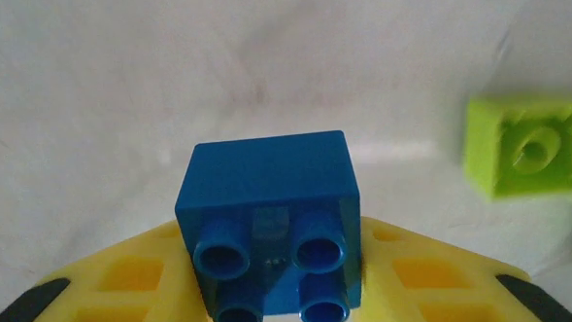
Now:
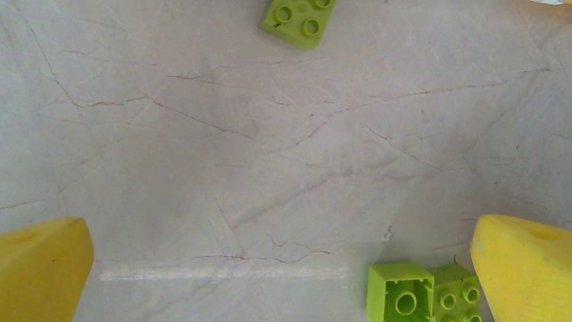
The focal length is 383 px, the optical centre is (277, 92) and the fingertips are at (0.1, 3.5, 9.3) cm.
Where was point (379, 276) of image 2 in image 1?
[487, 113]
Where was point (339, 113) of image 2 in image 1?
out of view
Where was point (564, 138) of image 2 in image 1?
out of view
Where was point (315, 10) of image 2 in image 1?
out of view
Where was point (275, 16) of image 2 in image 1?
out of view
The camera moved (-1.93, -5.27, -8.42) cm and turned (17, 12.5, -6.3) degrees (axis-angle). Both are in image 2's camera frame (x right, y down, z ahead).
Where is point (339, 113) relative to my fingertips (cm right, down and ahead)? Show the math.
Match in image 1: out of view, so can't triangulate
Depth ≈ 22.5 cm
Right of the camera = (x - centre x) × depth / focal length = (339 - 277) × 22.5 / 383 = 3.6 cm
Down from the camera = (y - centre y) × depth / focal length = (113 - 92) × 22.5 / 383 = 1.2 cm
From the fingertips = (right, down, depth) - fingertips = (3.6, 1.2, 22.5) - (0.1, 3.5, 9.3) = (3.5, -2.3, 13.2) cm
Would closing now pinch that exact spot? no
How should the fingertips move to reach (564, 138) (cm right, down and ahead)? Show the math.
Match in image 1: out of view, so can't triangulate
Depth ≈ 26.3 cm
Right of the camera ≈ 20.0 cm
Down from the camera ≈ 3.2 cm
From the fingertips = (right, down, depth) - fingertips = (20.0, 3.2, 26.3) - (0.1, 3.5, 9.3) = (19.9, -0.3, 17.0) cm
Would closing now pinch that exact spot? no
